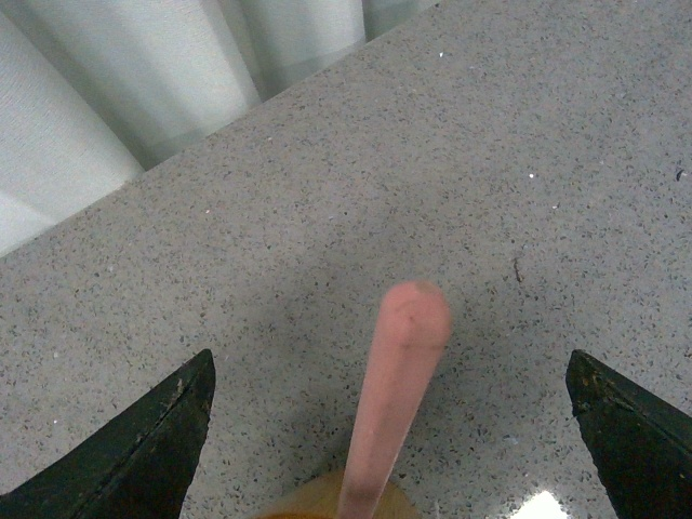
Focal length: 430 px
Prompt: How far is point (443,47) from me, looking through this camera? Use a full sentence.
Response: From the viewpoint of this photo, point (443,47) is 337 millimetres away.

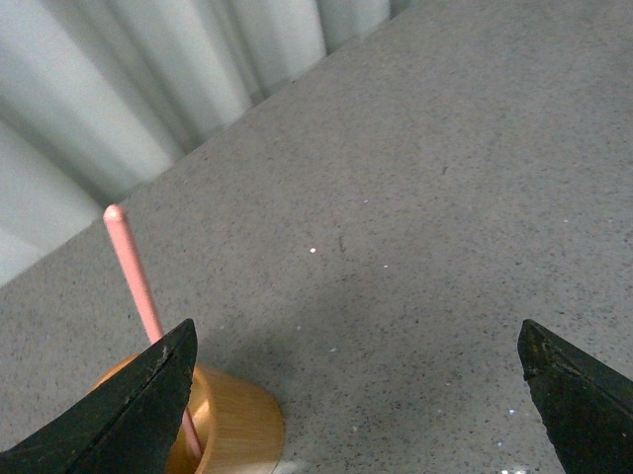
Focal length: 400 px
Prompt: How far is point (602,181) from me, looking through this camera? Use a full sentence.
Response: From the viewpoint of this photo, point (602,181) is 355 millimetres away.

